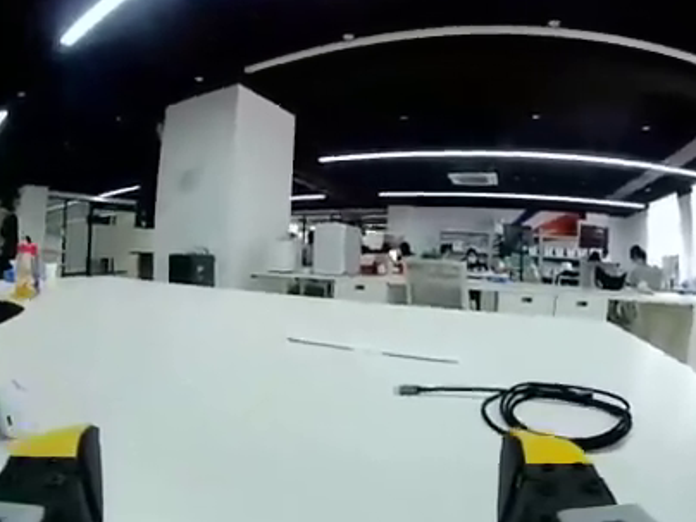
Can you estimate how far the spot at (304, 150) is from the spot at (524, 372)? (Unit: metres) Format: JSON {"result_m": 5.271}
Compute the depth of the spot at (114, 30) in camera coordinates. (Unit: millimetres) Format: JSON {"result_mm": 2136}
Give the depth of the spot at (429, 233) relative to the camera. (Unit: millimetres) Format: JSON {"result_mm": 5823}
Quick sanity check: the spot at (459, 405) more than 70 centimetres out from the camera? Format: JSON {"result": false}
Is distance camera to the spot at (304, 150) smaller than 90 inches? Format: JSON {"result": false}
